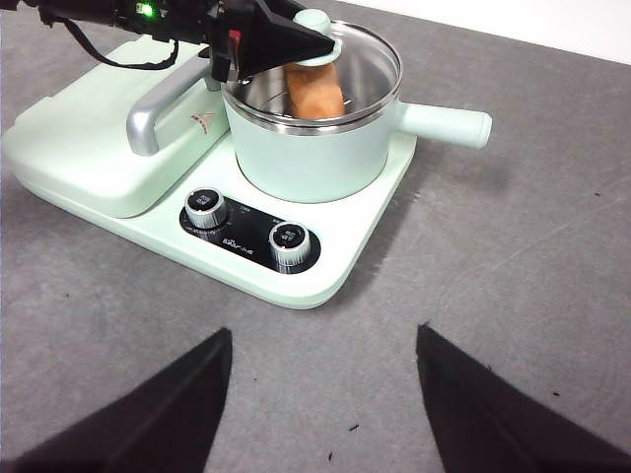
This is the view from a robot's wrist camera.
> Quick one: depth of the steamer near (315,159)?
365 millimeters.
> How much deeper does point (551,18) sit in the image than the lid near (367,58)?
238 millimeters.
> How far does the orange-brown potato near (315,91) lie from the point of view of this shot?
382 millimeters.
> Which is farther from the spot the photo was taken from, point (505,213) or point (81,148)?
Point (505,213).
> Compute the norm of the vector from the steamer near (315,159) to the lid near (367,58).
122 millimeters.
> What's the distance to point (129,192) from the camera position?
381 millimeters.
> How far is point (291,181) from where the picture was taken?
390 millimeters.
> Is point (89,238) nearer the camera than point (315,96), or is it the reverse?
Point (315,96).
